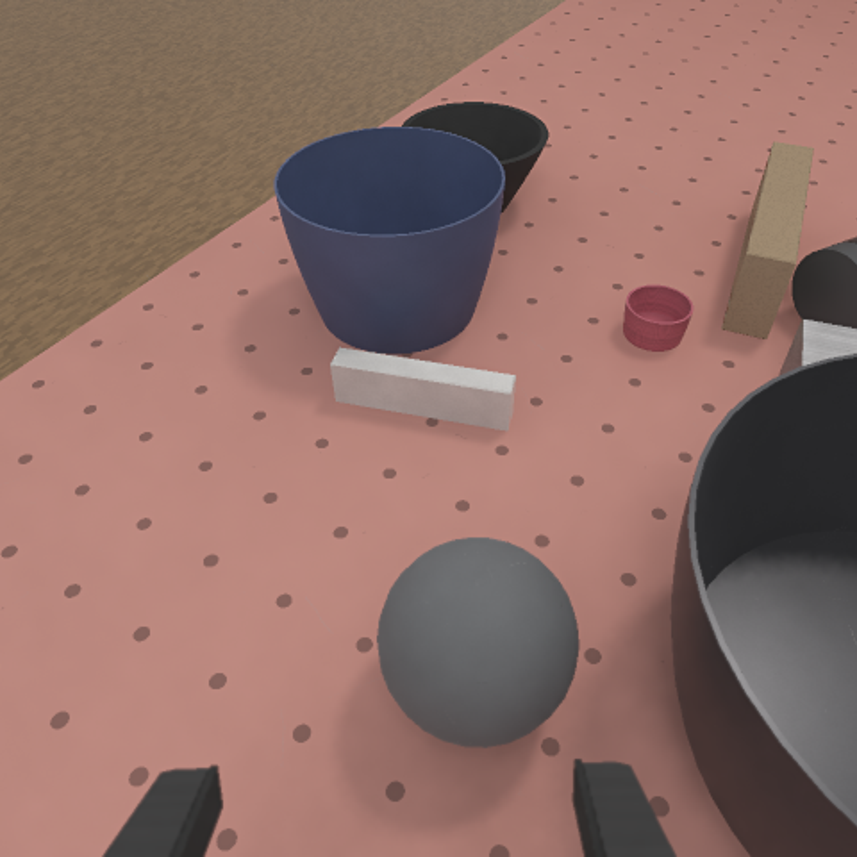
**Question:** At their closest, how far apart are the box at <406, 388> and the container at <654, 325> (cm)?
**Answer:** 8.6 cm

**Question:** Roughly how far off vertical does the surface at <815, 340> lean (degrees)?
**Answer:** 90°

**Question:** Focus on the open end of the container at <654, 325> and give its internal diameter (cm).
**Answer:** 3.3 cm

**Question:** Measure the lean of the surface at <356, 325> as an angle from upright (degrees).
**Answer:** 13°

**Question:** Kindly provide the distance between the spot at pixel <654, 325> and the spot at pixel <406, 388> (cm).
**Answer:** 13.8 cm

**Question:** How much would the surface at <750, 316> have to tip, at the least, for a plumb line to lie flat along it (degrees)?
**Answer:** 0°

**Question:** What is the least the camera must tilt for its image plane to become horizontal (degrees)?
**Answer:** 44°

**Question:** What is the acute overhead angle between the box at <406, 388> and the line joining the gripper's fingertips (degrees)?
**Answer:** 14°

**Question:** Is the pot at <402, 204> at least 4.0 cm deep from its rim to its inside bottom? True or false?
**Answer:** True

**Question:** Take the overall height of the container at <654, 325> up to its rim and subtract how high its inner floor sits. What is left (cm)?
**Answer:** 1.7 cm

